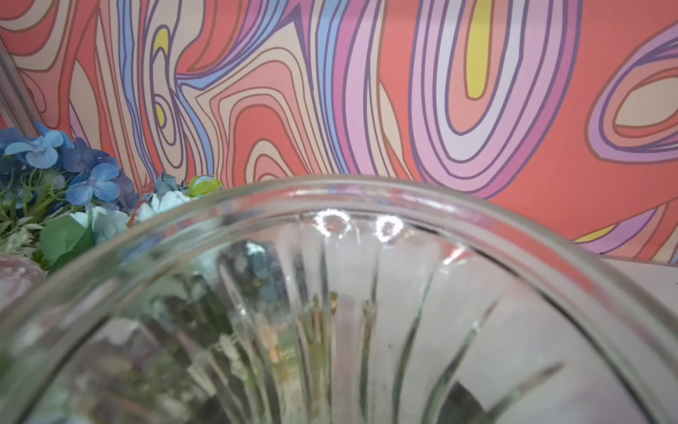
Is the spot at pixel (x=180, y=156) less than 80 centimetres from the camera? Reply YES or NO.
YES
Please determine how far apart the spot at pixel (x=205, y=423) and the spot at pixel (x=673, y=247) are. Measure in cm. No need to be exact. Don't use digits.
fifty-nine centimetres
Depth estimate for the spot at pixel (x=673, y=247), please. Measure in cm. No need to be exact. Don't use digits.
forty centimetres
